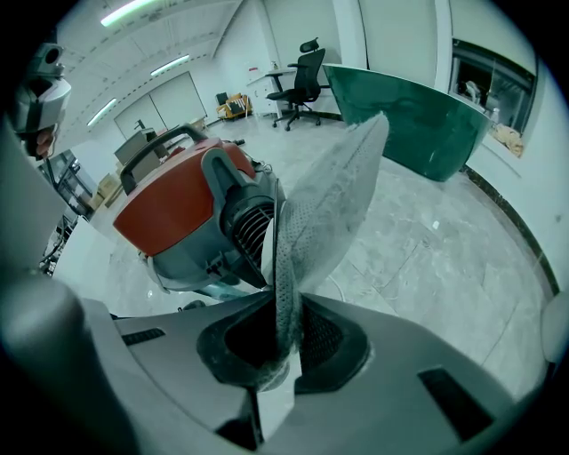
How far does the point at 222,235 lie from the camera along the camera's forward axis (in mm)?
147

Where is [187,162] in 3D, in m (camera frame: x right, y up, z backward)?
(-0.091, 0.061, -0.101)

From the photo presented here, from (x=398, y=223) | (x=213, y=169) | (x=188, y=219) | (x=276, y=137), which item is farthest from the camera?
(x=276, y=137)

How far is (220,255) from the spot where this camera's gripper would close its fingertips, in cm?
8.9

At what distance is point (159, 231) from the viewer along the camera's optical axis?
0.111m

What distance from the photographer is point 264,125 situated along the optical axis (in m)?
1.840

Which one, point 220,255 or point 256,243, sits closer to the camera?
point 256,243

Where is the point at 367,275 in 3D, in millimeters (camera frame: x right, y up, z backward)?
(281, -164, -402)

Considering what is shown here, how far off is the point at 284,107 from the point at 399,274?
8.127 ft

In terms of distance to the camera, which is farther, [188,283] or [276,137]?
[276,137]

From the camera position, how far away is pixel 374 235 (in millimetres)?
482

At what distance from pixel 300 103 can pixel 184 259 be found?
212.0 centimetres

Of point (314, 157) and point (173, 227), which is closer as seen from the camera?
point (173, 227)

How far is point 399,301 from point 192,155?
0.596 m

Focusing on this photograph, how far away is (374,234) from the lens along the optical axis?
484 mm

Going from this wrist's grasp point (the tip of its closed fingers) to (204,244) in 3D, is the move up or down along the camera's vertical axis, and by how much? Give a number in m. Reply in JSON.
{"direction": "up", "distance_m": 0.033}

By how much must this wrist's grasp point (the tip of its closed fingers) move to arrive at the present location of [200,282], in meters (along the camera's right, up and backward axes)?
(-0.101, -0.017, -0.042)

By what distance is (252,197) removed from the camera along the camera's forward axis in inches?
4.65

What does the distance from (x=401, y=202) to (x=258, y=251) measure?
763 mm

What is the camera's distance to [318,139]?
110.8cm

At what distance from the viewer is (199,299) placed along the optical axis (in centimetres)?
45.0

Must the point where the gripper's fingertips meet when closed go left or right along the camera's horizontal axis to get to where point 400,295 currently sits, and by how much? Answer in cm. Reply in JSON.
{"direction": "right", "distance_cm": 38.9}

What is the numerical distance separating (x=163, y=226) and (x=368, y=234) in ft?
1.963

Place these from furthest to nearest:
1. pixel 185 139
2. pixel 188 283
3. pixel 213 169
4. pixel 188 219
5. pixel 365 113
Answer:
pixel 185 139, pixel 365 113, pixel 188 283, pixel 188 219, pixel 213 169

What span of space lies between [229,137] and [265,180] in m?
2.315

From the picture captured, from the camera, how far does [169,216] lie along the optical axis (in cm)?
11.0

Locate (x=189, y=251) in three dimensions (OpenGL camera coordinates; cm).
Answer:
(-11.0, -2.8, -13.5)
